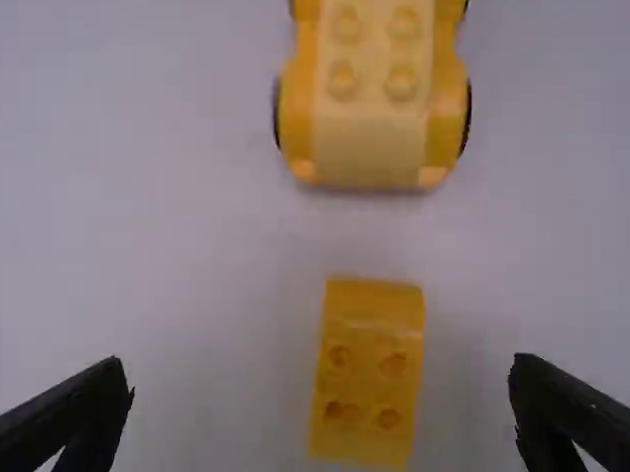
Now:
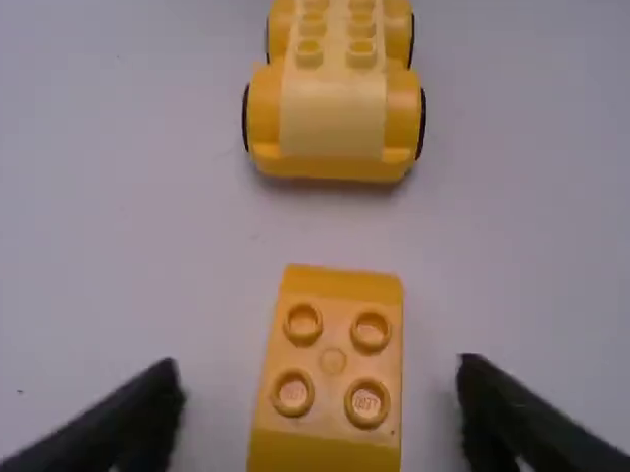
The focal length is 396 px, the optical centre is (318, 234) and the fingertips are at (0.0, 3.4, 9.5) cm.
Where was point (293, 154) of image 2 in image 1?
[328, 175]
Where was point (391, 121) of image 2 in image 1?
[431, 139]
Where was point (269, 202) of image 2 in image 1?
[303, 199]
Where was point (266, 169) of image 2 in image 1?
[299, 176]
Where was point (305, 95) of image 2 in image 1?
[340, 129]
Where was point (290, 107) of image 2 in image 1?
[324, 139]
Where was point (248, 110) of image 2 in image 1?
[280, 118]
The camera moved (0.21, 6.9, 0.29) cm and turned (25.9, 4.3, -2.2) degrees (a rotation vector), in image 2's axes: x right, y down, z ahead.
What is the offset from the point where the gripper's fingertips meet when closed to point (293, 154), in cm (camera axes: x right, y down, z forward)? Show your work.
Match in image 1: (328, 175)
Lens distortion: small
With the camera's turn undone = (328, 175) rotated by (-25.9, -4.3, 2.2) degrees = (296, 358)
Shift in y = 358 − 154 = 204 px
Pixels from centre = 358 − 234 = 124 px
Depth = (focal length × move down − pixels from centre × move ahead) / shift = (396 × 6.9 − 124 × 0.29) / 204 = (2732.4 − 35.96) / 204 = 2696.44 / 204 = 13.2 cm
Right of the camera = (x − centre x) × depth / focal length = (293 − 318) × 13.2 / 396 = -0.8 cm
Down from the camera = (y − centre y) × depth / focal length = (154 − 234) × 13.2 / 396 = -2.7 cm
Offset = (right, down, depth) − fingertips = (-0.8, -2.7, 13.2) − (0.0, 3.4, 9.5) = (-0.8, -6.1, 3.7) cm
Between the fingers? no
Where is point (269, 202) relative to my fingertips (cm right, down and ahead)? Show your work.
Match in image 1: (303, 199)
Lens distortion: small
With the camera's turn undone = (303, 199) rotated by (-25.9, -4.3, 2.2) degrees = (268, 384)
Shift in y = 384 − 202 = 182 px
Pixels from centre = 384 − 234 = 150 px
Depth = (focal length × move down − pixels from centre × move ahead) / shift = (396 × 6.9 − 150 × 0.29) / 182 = (2732.4 − 43.5) / 182 = 2688.9 / 182 = 14.8 cm
Right of the camera = (x − centre x) × depth / focal length = (269 − 318) × 14.8 / 396 = -1.8 cm
Down from the camera = (y − centre y) × depth / focal length = (202 − 234) × 14.8 / 396 = -1.2 cm
Offset = (right, down, depth) − fingertips = (-1.8, -1.2, 14.8) − (0.0, 3.4, 9.5) = (-1.8, -4.6, 5.3) cm
Between the fingers? no
